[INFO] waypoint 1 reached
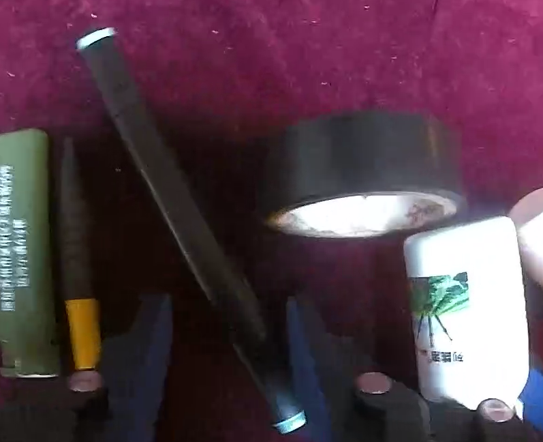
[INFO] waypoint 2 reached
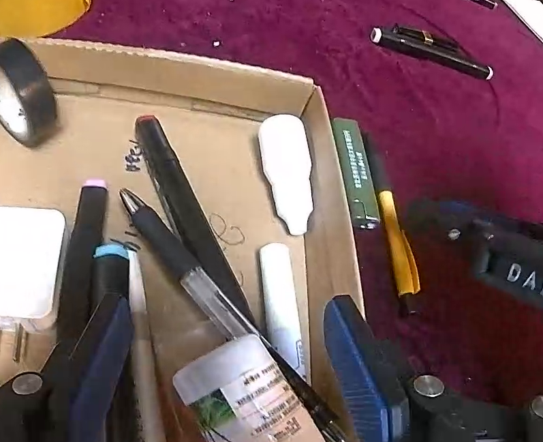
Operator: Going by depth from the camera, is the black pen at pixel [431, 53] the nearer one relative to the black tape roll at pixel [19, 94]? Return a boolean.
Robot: false
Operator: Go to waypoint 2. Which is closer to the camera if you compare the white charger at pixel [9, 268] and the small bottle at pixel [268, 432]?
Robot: the small bottle
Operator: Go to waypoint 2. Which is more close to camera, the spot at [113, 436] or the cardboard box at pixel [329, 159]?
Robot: the spot at [113, 436]
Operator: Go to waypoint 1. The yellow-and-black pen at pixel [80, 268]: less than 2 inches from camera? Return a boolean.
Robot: false
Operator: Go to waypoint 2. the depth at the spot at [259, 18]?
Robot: roughly 13.3 inches
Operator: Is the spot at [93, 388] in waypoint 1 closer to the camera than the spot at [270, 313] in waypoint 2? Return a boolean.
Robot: true
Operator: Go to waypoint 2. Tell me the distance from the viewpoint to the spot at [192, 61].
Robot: roughly 8.7 inches
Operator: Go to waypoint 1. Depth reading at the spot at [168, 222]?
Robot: roughly 4.7 inches
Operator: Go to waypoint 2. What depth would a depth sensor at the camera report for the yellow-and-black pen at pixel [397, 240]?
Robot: roughly 9.4 inches
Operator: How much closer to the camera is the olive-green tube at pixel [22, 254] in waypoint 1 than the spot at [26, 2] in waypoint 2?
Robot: 5.0 inches
